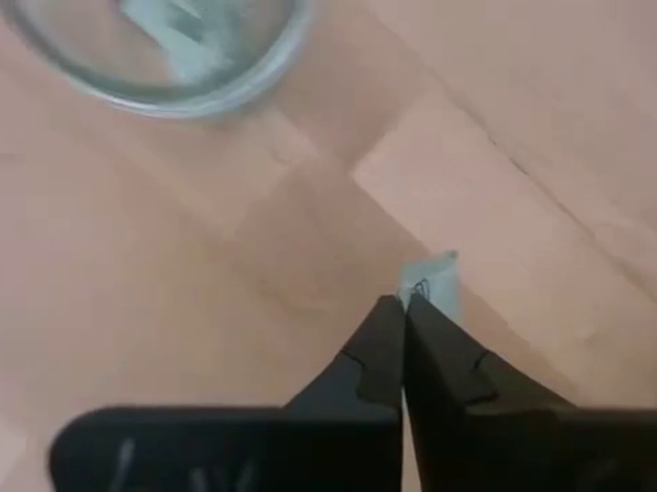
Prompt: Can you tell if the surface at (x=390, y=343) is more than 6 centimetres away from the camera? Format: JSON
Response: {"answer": true}

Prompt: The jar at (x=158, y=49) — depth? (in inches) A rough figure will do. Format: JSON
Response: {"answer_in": 6}

